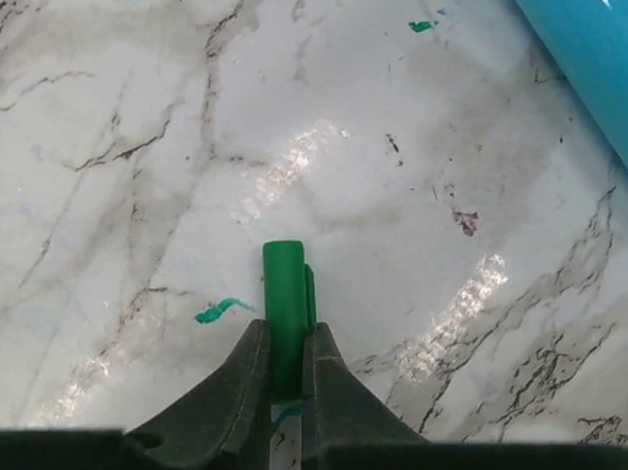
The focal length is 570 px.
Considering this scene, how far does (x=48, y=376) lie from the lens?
147 millimetres

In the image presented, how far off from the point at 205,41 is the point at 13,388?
0.355 ft

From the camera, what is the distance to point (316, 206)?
0.162 m

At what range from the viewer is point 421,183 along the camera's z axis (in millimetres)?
166

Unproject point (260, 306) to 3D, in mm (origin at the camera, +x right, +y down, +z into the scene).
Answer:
(-15, 20, 156)

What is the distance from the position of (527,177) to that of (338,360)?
0.093 m

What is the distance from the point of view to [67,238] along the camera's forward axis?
15.3 cm

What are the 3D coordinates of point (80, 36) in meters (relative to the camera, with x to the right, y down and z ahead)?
(-0.065, -0.055, 0.162)

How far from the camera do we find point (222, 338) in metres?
0.153

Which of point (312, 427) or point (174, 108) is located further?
point (174, 108)

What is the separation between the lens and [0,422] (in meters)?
0.144

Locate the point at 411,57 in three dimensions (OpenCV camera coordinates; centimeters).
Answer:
(2.9, -5.3, 17.2)

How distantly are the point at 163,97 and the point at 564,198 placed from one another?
121 mm

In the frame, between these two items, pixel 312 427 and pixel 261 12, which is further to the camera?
pixel 261 12

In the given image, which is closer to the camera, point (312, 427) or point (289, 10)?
point (312, 427)

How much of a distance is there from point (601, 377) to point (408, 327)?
0.060 m

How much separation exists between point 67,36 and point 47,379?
0.094 m

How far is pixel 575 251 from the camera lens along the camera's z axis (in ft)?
0.554

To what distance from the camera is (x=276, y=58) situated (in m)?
0.167

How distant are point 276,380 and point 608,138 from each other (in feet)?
0.411

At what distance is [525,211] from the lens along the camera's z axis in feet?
0.554
